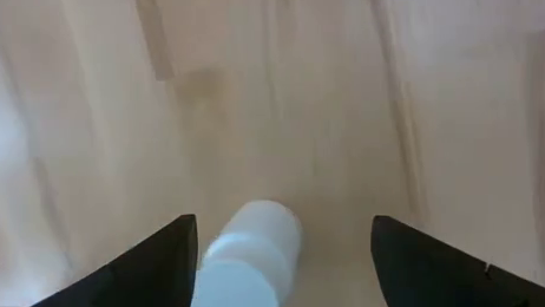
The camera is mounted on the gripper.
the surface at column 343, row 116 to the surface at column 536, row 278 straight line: 14.6 centimetres.
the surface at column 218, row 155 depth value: 25.0 centimetres.
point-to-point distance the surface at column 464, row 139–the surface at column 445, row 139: 1.0 centimetres.
